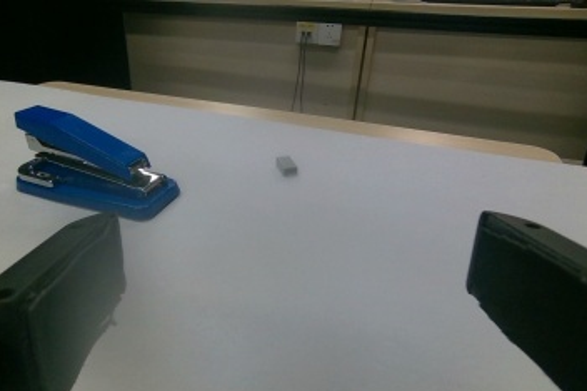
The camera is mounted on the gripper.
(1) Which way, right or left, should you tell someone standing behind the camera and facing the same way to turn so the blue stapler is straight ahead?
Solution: Left.
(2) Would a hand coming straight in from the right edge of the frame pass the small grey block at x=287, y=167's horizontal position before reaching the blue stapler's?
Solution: Yes.
